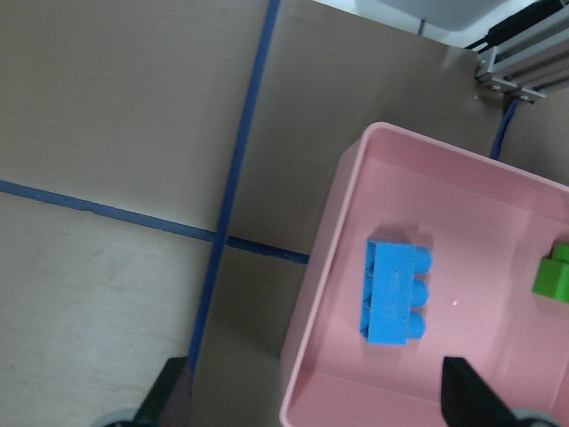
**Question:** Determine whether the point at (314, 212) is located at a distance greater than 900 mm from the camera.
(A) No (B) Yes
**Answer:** (A) No

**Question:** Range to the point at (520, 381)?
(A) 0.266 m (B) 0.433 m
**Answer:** (B) 0.433 m

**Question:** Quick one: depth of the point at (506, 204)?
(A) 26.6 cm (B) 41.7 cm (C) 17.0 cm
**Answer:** (B) 41.7 cm

